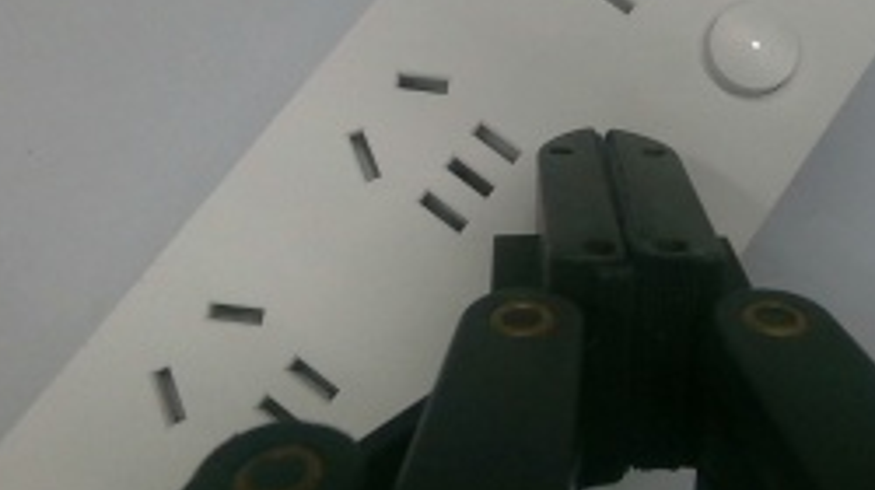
(1) If a tool must reach the strip from the side facing the round white button at column 754, row 50, is that right or left, from the camera's view?
Solution: right
(2) If the arm must stay on the far side of the round white button at column 754, row 50 from the strip, which side of the round white button at column 754, row 50 should it be on, left or right?
Solution: right
(3) Looking from the bottom of the picture upward, is the strip seen earlier than the round white button at column 754, row 50?
Solution: yes
(4) In OpenGL-style texture coordinates with v = 0 at the bottom of the image, which has the smaller v, the strip or the round white button at column 754, row 50?
Solution: the strip
